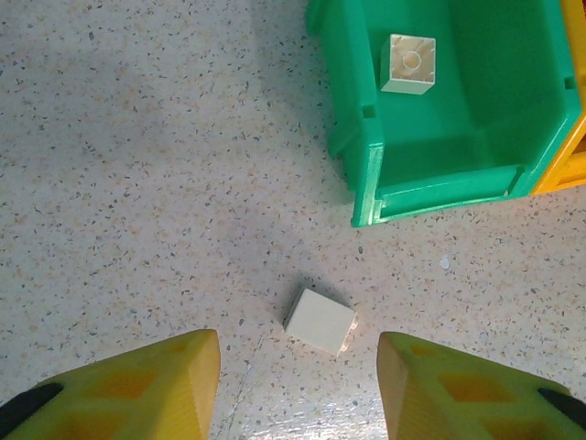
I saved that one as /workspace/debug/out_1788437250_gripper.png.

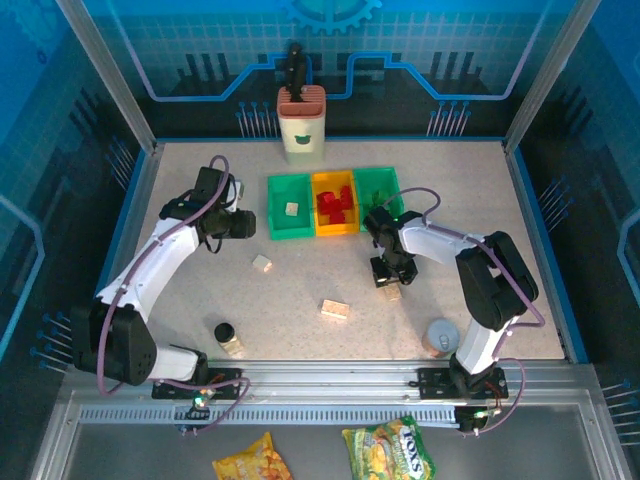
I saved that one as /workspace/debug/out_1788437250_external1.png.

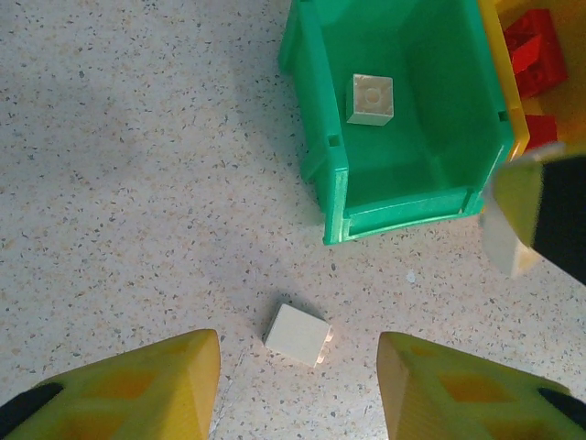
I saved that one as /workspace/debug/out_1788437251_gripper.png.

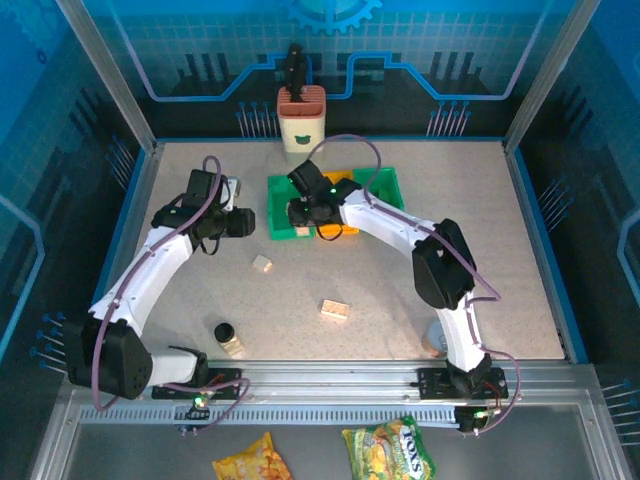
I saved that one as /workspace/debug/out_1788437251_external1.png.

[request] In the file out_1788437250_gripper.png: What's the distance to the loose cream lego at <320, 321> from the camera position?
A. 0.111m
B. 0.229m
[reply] B. 0.229m
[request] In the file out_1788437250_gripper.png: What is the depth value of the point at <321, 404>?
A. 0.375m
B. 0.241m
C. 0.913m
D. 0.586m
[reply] B. 0.241m
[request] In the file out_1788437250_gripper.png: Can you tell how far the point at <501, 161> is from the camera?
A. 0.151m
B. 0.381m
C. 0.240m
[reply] C. 0.240m
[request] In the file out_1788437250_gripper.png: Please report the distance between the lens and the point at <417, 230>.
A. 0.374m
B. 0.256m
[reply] B. 0.256m
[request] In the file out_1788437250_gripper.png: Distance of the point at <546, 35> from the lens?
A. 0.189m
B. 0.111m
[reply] A. 0.189m
